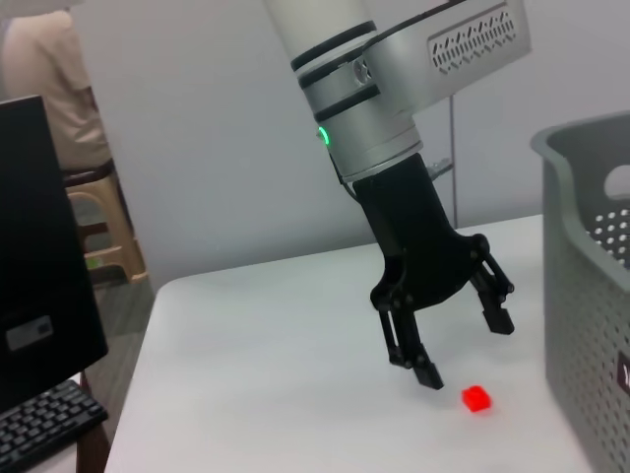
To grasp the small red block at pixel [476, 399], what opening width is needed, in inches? Approx. 0.7 inches.
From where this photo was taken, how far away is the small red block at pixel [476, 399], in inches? Approx. 17.6 inches.
